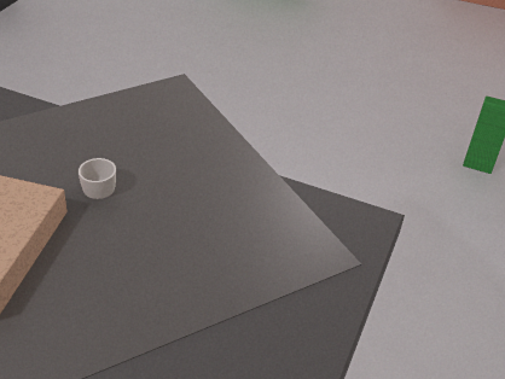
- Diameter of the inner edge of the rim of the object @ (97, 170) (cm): 4 centimetres
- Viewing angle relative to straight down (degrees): 49 degrees
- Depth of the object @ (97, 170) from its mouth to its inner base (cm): 2 centimetres
